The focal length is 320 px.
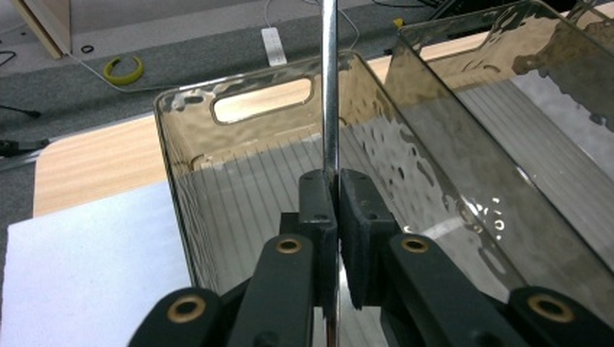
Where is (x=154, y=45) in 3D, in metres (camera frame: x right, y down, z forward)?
(-0.691, -0.582, 1.414)

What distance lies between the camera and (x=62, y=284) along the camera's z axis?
0.716 feet

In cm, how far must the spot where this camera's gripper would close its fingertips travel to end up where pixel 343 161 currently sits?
16.8

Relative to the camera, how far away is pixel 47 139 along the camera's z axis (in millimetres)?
1128

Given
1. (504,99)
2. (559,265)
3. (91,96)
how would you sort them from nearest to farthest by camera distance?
(559,265) → (504,99) → (91,96)

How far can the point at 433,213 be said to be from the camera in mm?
210

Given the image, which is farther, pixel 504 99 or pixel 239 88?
pixel 504 99

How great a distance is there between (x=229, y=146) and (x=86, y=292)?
15.0 cm

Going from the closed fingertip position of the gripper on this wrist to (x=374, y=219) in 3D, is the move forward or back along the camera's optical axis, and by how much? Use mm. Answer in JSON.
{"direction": "back", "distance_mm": 36}

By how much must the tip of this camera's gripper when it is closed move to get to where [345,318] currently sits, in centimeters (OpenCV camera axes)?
(1.6, 9.0, 9.7)

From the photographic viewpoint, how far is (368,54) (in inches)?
54.92

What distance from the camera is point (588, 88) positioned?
275 millimetres

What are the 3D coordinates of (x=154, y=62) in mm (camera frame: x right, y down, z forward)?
(-660, -481, 1351)

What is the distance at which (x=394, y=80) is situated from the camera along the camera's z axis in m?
0.29

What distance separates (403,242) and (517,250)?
0.607 ft

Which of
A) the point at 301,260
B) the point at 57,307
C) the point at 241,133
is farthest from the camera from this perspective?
the point at 241,133

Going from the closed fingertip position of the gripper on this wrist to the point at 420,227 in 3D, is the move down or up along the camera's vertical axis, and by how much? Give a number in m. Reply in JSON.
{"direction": "down", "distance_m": 0.032}

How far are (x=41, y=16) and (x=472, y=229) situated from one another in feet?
5.74

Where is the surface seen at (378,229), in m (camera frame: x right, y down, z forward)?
(0.017, 0.013, 0.075)

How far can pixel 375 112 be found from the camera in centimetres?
24.2

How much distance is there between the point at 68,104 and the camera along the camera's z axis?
1.22 metres

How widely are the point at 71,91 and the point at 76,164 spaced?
1.25 m

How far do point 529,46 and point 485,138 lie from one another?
18.3 centimetres

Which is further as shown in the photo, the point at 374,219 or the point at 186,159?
the point at 186,159

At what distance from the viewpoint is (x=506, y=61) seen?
1.113 feet

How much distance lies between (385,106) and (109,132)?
270 millimetres

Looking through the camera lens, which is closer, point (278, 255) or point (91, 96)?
point (278, 255)
